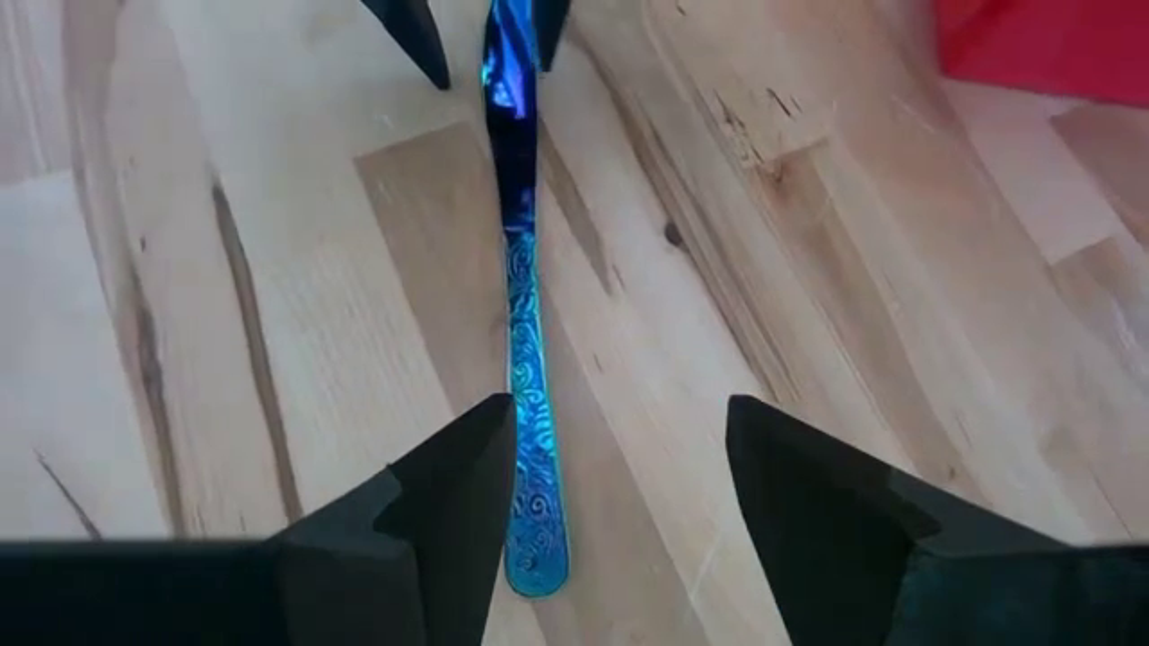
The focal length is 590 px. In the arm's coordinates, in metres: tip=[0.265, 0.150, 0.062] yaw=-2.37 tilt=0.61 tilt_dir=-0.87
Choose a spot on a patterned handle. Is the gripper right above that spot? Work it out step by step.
Patterned handle: pixel (535, 535)
Spot straight below the gripper: (592, 438)
Gap right in the image ≈ -0.018 m
Gap up in the image ≈ -0.029 m
Image right, in the arm's axes = (cos(yaw), sin(yaw)) = (cos(-2.37), sin(-2.37)) = (-0.717, -0.697)
Image up, in the arm's axes = (-sin(yaw), cos(yaw)) = (0.697, -0.717)
Move = gap right * image right + gap up * image up = -0.018 * (-0.717, -0.697) + (-0.029) * (0.697, -0.717) = (-0.007, 0.033) m
New position = tip + move = (0.265, 0.150) + (-0.007, 0.033) = (0.258, 0.183) m
Distance to move = sqrt((-0.007)^2 + 0.033^2) = 0.034 m
Lined up (within 0.02 m)? 0.034 >= 0.02, so no
